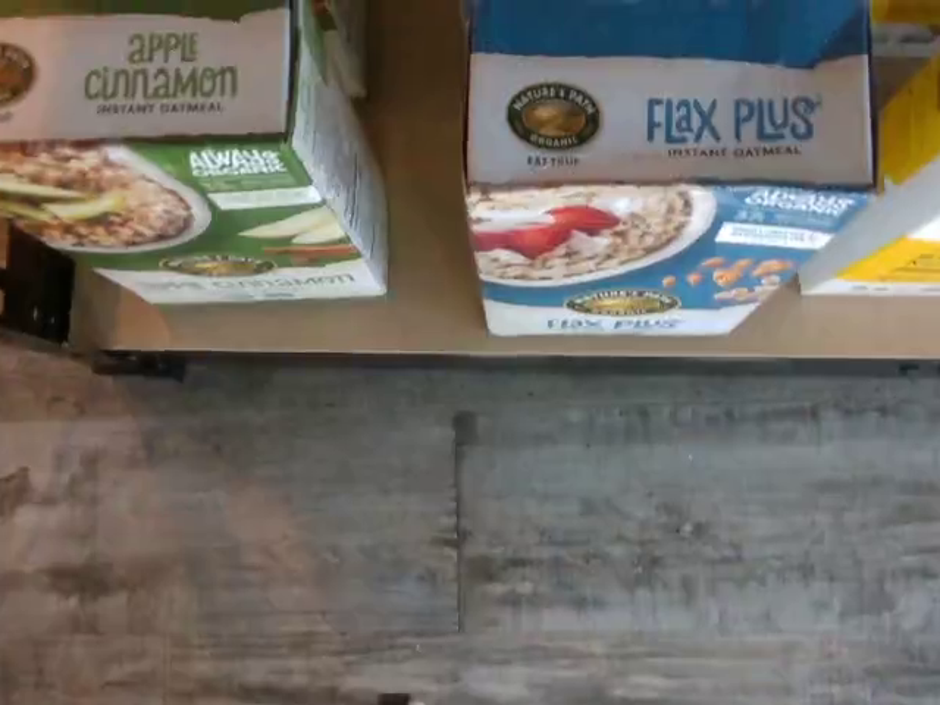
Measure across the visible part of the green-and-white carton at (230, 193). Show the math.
Physical size ≈ 13.3 cm
Opposite edges: (76, 260), (364, 136)
Size in the image = √((364 - 76)² + (260 - 136)²) = 314 px
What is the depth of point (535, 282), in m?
0.35
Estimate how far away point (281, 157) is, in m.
0.28
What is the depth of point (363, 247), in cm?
39.5
